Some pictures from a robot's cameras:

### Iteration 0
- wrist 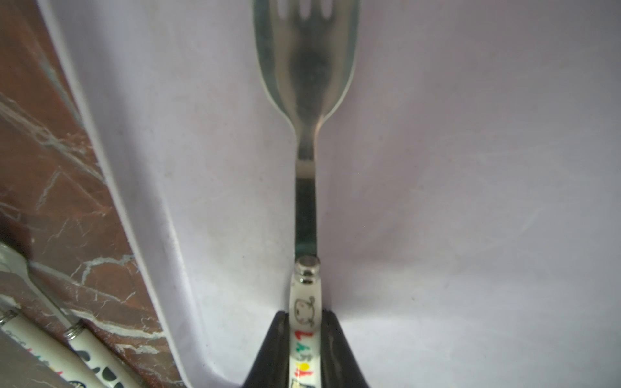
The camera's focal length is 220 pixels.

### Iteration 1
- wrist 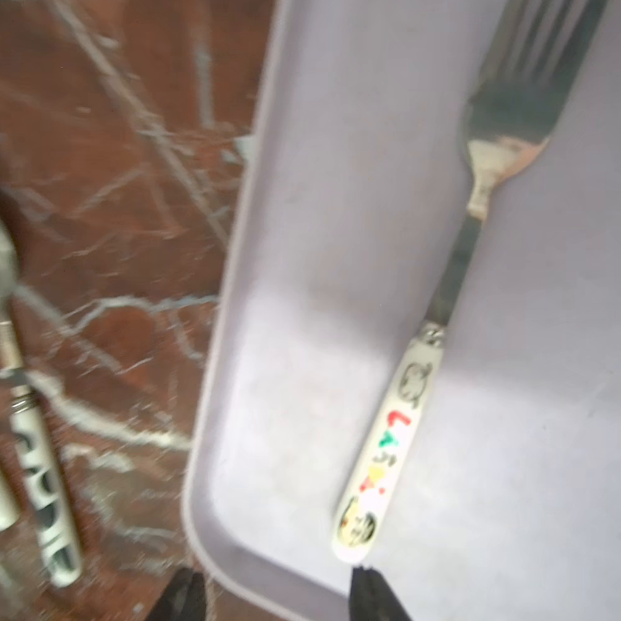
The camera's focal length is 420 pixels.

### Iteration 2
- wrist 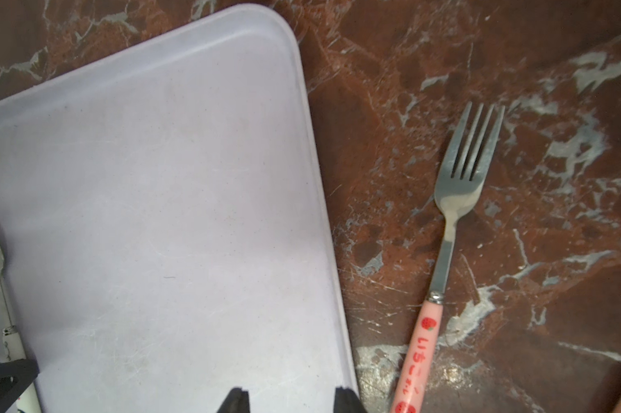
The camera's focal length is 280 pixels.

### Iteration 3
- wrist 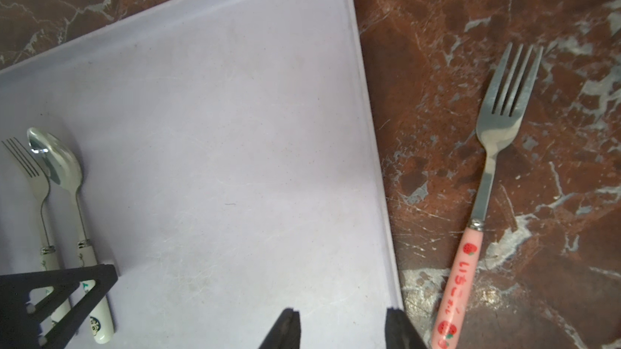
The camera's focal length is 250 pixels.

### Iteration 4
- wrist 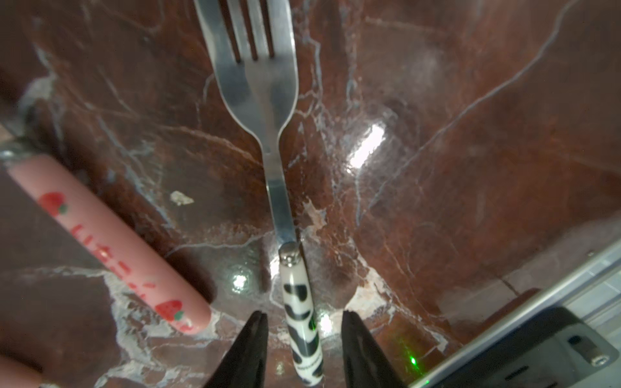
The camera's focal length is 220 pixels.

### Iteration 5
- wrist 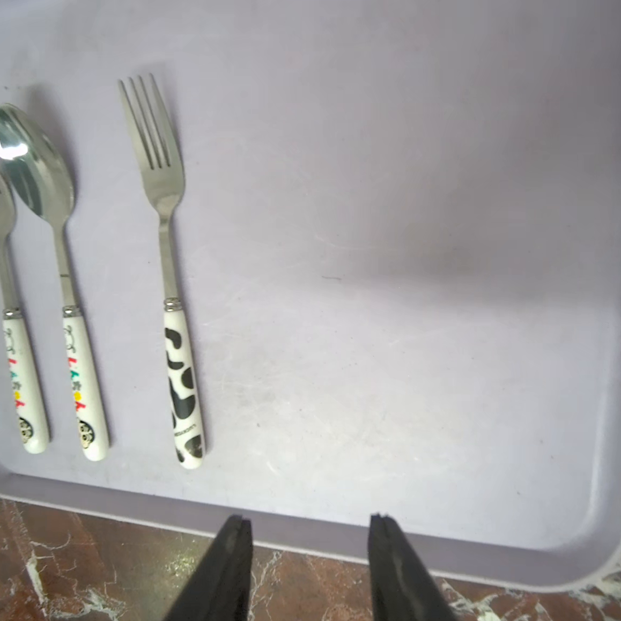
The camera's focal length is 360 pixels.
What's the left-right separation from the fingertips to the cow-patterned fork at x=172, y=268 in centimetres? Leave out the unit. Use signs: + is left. +7.4
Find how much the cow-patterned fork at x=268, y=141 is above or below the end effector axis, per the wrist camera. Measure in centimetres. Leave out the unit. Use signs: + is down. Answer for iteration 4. -7.0
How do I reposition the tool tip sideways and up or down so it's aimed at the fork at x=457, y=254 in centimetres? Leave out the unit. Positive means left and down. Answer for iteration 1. [-5.3, -5.5]
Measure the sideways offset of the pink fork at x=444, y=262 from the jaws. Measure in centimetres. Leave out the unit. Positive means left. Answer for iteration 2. -8.5
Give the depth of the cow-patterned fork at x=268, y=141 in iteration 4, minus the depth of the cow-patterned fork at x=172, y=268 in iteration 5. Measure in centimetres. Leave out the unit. -11.4
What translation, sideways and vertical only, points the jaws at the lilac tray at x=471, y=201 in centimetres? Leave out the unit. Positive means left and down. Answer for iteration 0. [-5.1, -5.6]
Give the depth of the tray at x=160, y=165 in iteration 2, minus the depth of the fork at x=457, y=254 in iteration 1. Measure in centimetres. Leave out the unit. 6.6
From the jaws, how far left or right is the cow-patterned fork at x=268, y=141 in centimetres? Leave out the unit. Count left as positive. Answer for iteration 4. +1.3
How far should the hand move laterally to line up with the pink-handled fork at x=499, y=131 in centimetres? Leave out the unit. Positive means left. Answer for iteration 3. -9.3
